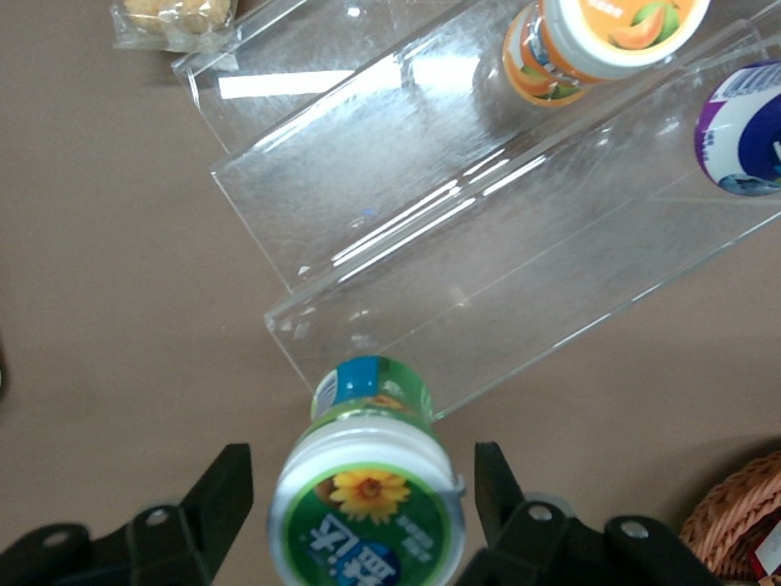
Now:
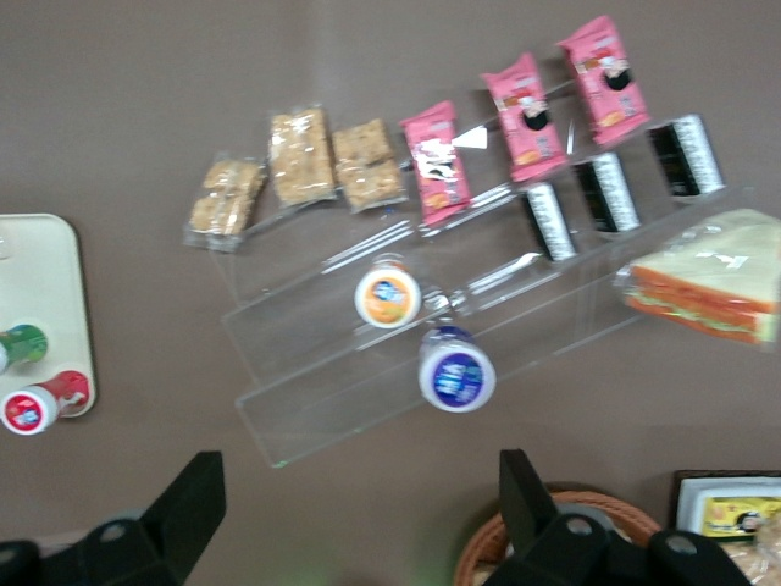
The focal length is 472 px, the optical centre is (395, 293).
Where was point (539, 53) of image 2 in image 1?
out of view
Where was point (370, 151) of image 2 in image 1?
out of view
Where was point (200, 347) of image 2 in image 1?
[178, 267]
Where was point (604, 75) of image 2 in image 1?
out of view
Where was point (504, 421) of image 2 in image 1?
[717, 339]
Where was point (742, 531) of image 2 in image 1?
out of view
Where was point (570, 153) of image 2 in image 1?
out of view
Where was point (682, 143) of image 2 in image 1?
out of view
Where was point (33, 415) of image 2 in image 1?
out of view
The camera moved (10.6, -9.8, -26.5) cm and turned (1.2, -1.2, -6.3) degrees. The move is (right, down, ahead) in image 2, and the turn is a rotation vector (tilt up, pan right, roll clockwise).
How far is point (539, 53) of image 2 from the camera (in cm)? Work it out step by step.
In image 1: out of view, so can't triangulate
Depth by eye ≈ 54.7 cm
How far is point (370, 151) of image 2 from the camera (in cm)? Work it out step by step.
In image 1: out of view, so can't triangulate
Depth by eye ≈ 53.5 cm
